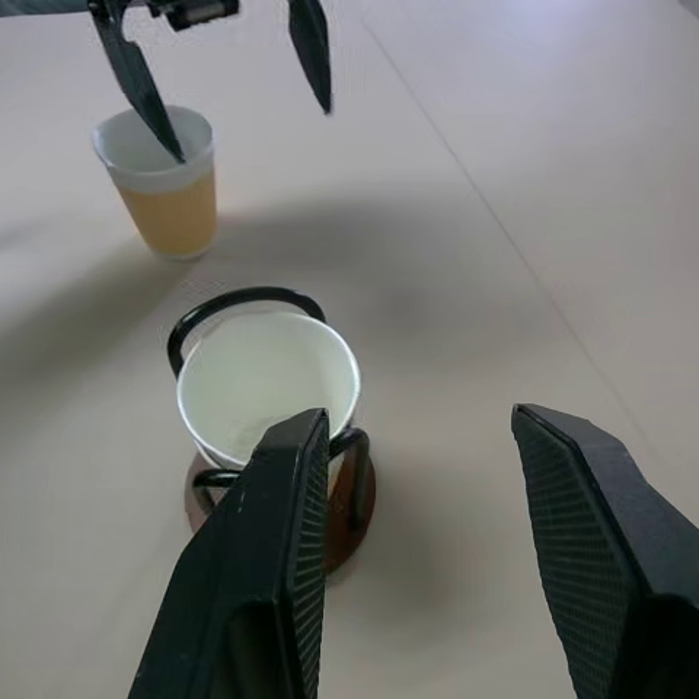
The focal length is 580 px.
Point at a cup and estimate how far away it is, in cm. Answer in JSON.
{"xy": [168, 195], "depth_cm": 36.7}
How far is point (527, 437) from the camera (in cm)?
9.5
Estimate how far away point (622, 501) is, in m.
0.068
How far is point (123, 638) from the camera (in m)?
0.272
